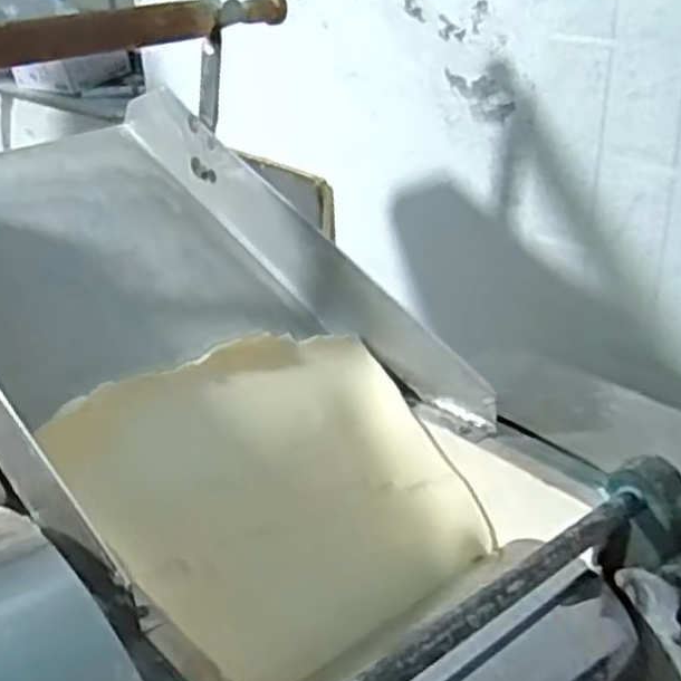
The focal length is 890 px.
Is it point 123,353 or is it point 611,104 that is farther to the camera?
point 611,104

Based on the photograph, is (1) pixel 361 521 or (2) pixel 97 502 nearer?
(2) pixel 97 502

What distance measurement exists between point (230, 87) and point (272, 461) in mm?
658

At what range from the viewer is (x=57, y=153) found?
80.9 centimetres

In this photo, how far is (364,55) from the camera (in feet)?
3.27

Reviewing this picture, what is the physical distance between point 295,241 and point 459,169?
0.988ft

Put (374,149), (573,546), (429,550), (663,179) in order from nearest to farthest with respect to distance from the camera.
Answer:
(573,546), (429,550), (663,179), (374,149)

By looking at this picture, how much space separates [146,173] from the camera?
2.642 feet

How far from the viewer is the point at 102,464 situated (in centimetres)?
55.3

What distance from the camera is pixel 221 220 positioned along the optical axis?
2.563ft

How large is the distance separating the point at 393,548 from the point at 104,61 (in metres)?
1.13

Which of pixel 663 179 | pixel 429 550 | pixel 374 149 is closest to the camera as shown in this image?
pixel 429 550

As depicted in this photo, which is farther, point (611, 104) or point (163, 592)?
point (611, 104)

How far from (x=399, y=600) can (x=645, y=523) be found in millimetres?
165

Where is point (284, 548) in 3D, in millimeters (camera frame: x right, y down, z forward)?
(-38, 138, 600)

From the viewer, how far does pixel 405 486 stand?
64.5 centimetres

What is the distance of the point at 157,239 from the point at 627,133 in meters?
0.42

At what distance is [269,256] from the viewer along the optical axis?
2.490 ft

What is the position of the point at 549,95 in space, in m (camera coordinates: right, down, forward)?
(0.196, -0.232, 0.854)

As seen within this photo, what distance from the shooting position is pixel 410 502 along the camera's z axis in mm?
640

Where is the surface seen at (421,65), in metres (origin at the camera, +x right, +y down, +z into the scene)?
(0.085, -0.294, 0.949)

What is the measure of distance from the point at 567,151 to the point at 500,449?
36.0 centimetres

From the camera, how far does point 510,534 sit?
618 mm
